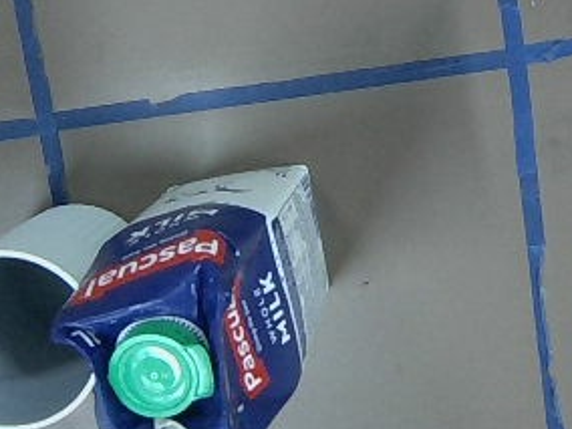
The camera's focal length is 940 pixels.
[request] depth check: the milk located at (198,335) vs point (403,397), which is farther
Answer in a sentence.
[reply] Between the milk located at (198,335) and point (403,397), the object deeper in the scene is point (403,397).
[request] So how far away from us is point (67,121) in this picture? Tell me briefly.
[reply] The image puts point (67,121) at a depth of 19.9 inches.
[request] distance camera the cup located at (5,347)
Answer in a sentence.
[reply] The cup located at (5,347) has a depth from the camera of 19.5 inches.
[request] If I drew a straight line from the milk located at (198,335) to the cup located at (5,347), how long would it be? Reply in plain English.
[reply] Straight-line distance, the milk located at (198,335) to the cup located at (5,347): 8.0 inches.
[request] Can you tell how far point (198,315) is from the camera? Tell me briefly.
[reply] From the lens, point (198,315) is about 12.9 inches away.
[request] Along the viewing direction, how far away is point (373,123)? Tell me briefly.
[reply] The z-distance from the camera to point (373,123) is 19.1 inches.
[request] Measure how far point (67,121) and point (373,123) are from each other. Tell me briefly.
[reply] Point (67,121) and point (373,123) sit about 6.3 inches from each other.
